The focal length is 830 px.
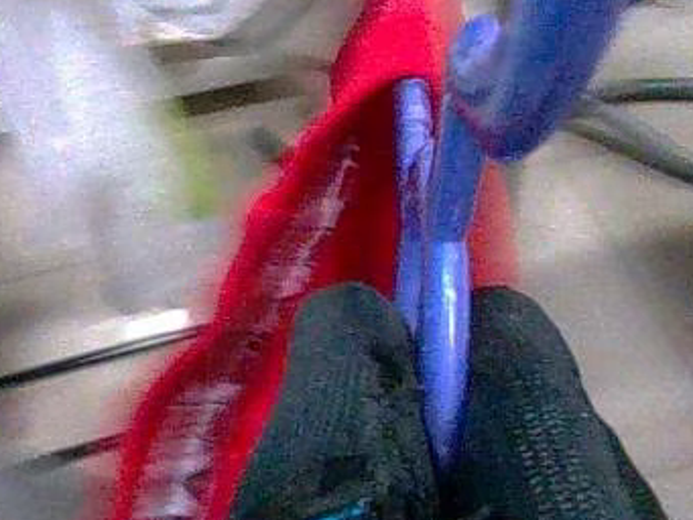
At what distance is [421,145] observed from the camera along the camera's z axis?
106mm

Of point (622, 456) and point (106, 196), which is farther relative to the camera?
point (106, 196)

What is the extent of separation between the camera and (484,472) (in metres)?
0.064

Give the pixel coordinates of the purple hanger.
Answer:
[431,222]

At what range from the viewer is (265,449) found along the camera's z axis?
0.065 m

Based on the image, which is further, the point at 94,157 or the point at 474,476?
the point at 94,157

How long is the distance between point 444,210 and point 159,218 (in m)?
0.709

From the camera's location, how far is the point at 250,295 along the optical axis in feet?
0.440

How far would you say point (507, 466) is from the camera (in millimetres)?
64

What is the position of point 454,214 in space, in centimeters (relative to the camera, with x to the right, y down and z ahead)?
(1.0, -0.4, 7.8)

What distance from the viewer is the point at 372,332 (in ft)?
0.243

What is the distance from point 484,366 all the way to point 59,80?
2.010ft

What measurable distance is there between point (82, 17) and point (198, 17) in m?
0.086

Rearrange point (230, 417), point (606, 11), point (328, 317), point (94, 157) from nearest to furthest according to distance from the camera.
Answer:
point (606, 11) < point (328, 317) < point (230, 417) < point (94, 157)

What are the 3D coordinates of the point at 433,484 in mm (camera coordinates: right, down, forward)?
(7, 18, 66)

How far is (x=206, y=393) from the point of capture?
139mm

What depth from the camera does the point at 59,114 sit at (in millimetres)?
640
